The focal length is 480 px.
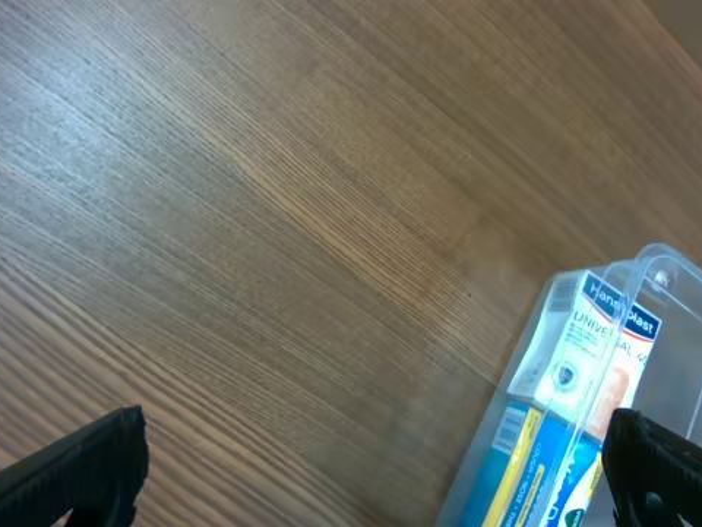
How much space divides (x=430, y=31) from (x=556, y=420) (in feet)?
1.009

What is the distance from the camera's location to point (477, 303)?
359 mm

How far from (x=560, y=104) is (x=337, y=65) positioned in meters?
0.201

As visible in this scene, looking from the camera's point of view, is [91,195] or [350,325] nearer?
[91,195]

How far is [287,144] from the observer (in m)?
0.327

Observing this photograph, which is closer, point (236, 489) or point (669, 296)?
point (236, 489)

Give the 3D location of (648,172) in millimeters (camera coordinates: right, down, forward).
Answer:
(278, -86, 425)

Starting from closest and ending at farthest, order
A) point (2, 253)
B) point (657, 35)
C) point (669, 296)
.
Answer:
point (2, 253) < point (669, 296) < point (657, 35)

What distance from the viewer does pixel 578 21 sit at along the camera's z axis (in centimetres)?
41.6

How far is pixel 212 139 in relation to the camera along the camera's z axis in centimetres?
31.3

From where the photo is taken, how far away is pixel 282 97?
1.082ft

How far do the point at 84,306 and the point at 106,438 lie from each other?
229mm

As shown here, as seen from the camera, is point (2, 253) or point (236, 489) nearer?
point (2, 253)

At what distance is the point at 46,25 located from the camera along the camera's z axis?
0.291 meters

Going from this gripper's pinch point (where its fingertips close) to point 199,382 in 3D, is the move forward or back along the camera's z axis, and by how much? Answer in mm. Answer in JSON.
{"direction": "forward", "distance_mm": 203}

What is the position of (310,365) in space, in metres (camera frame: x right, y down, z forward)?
(-0.026, 0.068, 0.319)

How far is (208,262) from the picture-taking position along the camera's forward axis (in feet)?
1.004

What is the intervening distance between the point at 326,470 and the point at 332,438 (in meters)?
0.021

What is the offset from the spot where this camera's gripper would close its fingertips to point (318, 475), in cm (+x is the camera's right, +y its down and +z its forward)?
(-2.6, 10.6, 21.9)

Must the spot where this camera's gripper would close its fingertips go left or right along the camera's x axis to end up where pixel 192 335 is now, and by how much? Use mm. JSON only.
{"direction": "left", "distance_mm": 102}

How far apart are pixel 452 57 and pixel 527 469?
0.314m

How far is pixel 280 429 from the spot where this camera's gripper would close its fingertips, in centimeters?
23.3

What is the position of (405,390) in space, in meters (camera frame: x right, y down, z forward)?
(0.039, 0.090, 0.337)

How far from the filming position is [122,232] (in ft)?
0.962

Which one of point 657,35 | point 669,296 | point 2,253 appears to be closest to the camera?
point 2,253

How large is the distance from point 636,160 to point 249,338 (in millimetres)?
377

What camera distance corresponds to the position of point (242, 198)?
1.036 ft
